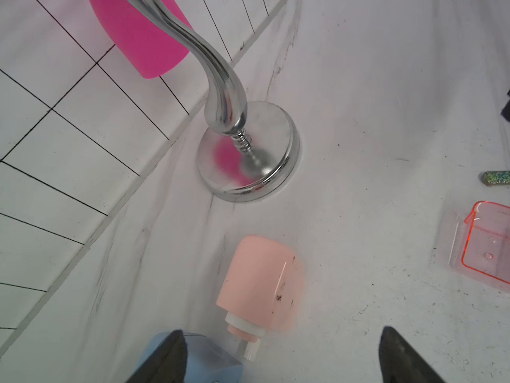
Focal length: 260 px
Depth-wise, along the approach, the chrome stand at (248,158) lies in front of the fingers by 0.254 metres.
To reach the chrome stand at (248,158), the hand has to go left.
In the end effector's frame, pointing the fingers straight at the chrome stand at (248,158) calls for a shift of 0.029 metres left and 0.029 metres down.
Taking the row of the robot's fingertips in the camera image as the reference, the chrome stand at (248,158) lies above it.
